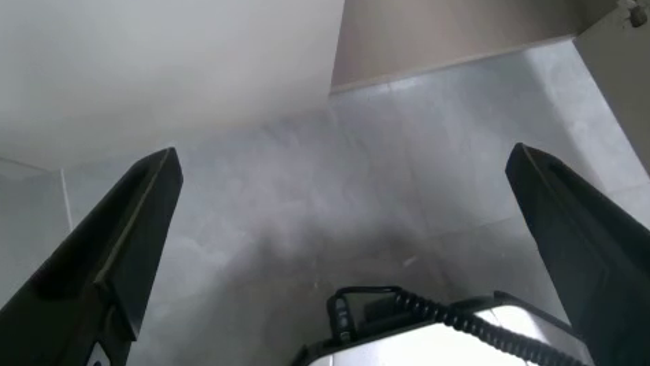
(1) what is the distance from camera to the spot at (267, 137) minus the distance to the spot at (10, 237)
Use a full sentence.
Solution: The difference in camera distance, the spot at (267, 137) minus the spot at (10, 237), is 18.4 cm.
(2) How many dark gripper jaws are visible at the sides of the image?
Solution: Two jaws.
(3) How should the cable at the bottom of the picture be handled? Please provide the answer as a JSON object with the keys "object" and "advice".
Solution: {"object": "black coiled cable", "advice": "Keep it clear of moving parts and avoid pulling, pinching or overstretching it."}
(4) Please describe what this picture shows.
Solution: The picture shows a downward view of a grey tiled floor beside pale, furniture-like panels, with dark gripper jaws at the sides and a white and black device with a coiled cable at the bottom.
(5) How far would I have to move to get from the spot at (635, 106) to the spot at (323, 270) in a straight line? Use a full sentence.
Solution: The actual distance between the spot at (635, 106) and the spot at (323, 270) is close to 52.1 cm.
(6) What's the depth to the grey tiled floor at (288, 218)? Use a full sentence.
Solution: The camera is separated from the grey tiled floor at (288, 218) by 74.4 cm.
